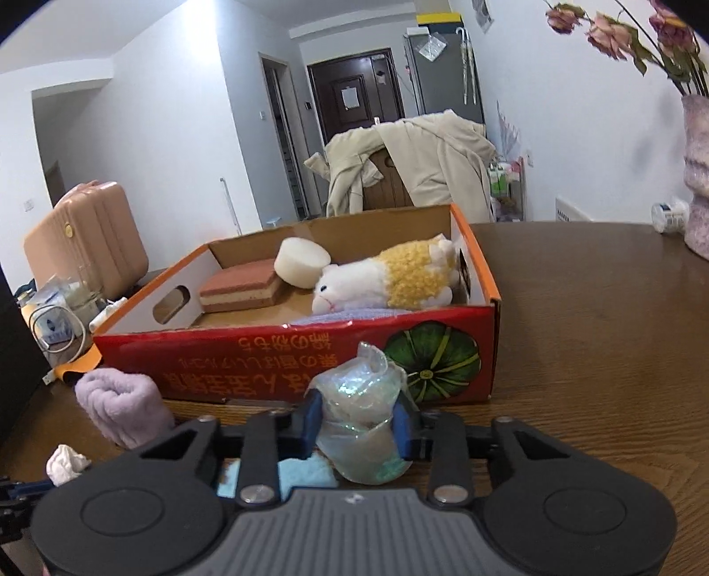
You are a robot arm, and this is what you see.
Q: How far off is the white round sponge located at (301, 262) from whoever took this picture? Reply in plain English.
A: About 13.7 inches.
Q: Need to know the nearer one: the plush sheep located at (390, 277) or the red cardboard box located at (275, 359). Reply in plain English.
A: The red cardboard box.
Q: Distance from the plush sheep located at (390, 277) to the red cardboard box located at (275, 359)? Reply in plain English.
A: ~4.1 inches
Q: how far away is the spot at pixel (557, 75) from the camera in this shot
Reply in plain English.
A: Around 29.8 inches.
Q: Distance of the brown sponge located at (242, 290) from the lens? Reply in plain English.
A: Roughly 13.8 inches.
